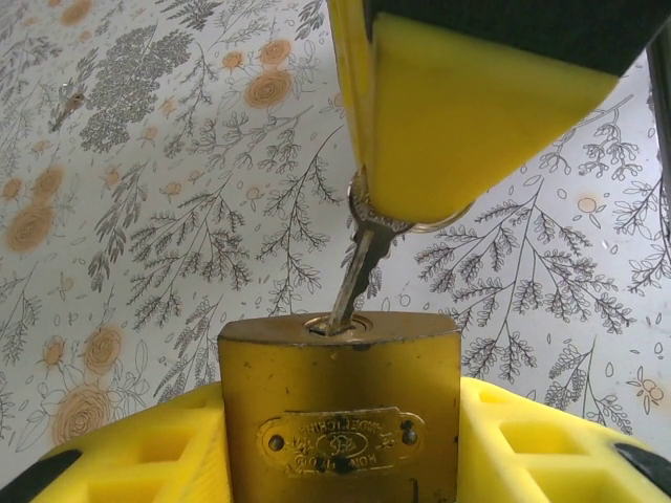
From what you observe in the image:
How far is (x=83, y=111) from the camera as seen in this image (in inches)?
14.62

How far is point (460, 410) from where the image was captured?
0.266ft

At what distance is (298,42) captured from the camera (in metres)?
0.334

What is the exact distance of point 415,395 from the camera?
3.05 inches

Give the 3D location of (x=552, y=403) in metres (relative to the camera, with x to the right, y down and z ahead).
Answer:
(0.097, 0.069, 0.184)

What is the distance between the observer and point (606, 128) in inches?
9.21

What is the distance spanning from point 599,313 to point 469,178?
16.9 centimetres

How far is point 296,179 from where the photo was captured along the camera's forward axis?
0.275m

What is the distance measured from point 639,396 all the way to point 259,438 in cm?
18.0

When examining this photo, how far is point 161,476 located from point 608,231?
0.749 ft

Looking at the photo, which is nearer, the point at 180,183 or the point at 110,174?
the point at 180,183

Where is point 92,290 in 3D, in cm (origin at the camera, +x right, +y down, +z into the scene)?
(-17.0, 2.7, 28.0)

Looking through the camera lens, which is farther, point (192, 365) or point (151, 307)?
point (151, 307)

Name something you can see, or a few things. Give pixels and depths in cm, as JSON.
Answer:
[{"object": "brass-gold padlock", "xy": [341, 419], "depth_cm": 7.6}, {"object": "small grey metal key", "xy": [356, 278], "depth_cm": 8.3}]

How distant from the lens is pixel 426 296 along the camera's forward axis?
0.220m

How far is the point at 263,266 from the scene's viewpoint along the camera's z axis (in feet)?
0.831

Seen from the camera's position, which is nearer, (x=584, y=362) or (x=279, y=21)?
(x=584, y=362)

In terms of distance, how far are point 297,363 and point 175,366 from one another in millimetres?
194
